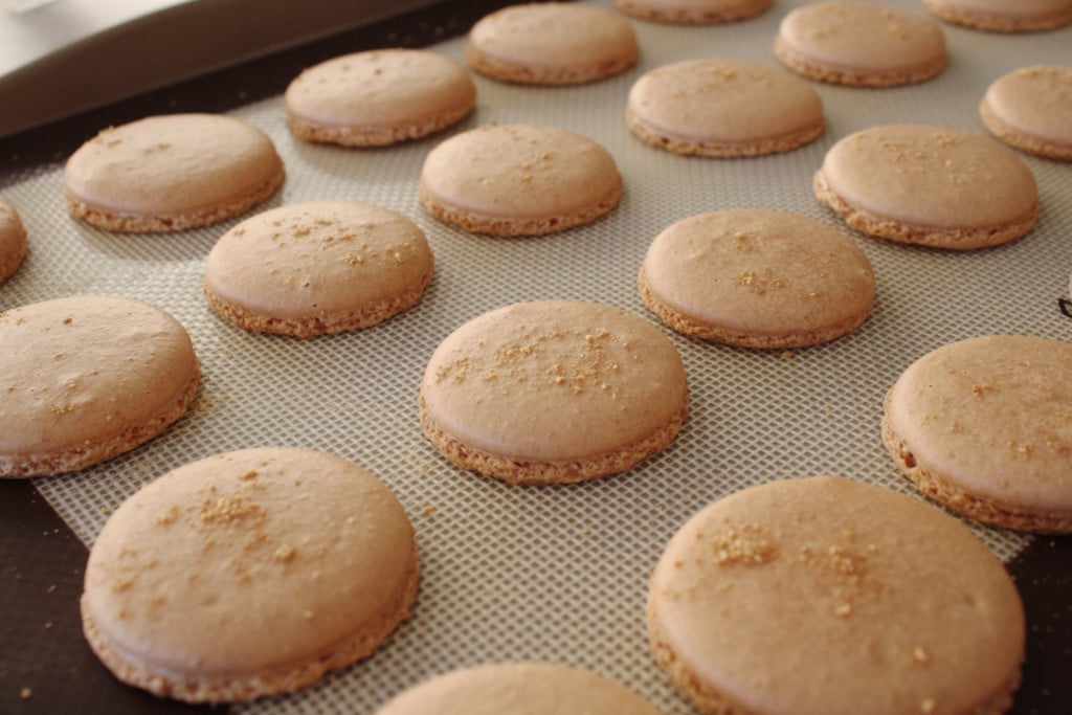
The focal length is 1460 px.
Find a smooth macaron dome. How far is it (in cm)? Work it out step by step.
Position in the image: (249, 576)
Edges: (85, 618), (412, 534)
Size in the image = sqrt((412 - 85)^2 + (618 - 534)^2) = 338 px
Physical size ≈ 4.2 cm
Depth = focal length * physical size / size in the image = 1460 * 4.2 / 338 = 18.1 cm
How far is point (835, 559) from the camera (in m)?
0.18
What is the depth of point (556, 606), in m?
0.19
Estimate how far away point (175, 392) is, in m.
0.21
